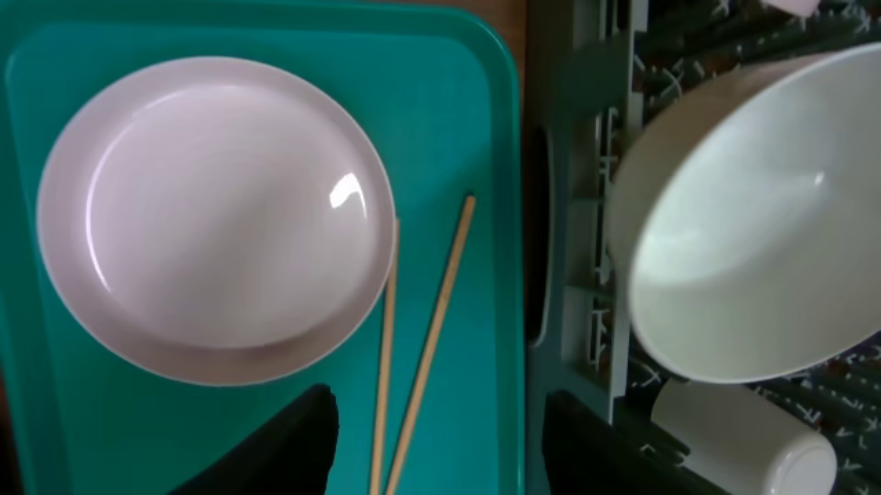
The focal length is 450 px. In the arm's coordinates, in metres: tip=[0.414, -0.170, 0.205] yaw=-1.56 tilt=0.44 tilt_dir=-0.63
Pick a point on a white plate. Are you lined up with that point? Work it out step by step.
White plate: at (215, 212)
Where the gripper would land: (353, 268)
Error right in the image: about -0.081 m
Error up in the image: about 0.035 m
Image right, in the arm's axes = (cos(yaw), sin(yaw)) = (cos(-1.56), sin(-1.56)) = (0.011, -1.000)
Image up, in the arm's axes = (-sin(yaw), cos(yaw)) = (1.000, 0.011)
Move = error right * image right + error up * image up = -0.081 * (0.011, -1.000) + 0.035 * (1.000, 0.011) = (0.034, 0.081) m
New position = tip + move = (0.414, -0.170) + (0.034, 0.081) = (0.448, -0.089) m
Distance to move = sqrt(0.034^2 + 0.081^2) = 0.088 m
Lined up (within 0.02 m)? 0.088 >= 0.02, so no
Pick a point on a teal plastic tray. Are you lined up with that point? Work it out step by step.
Teal plastic tray: at (124, 431)
Where the gripper would land: (353, 268)
Error right in the image: about -0.138 m
Error up in the image: about -0.099 m
Image right, in the arm's axes = (cos(yaw), sin(yaw)) = (cos(-1.56), sin(-1.56)) = (0.011, -1.000)
Image up, in the arm's axes = (-sin(yaw), cos(yaw)) = (1.000, 0.011)
Move = error right * image right + error up * image up = -0.138 * (0.011, -1.000) + (-0.099) * (1.000, 0.011) = (-0.101, 0.137) m
New position = tip + move = (0.414, -0.170) + (-0.101, 0.137) = (0.313, -0.033) m
Distance to move = sqrt((-0.101)^2 + 0.137^2) = 0.170 m
Lined up (within 0.02 m)? 0.170 >= 0.02, so no
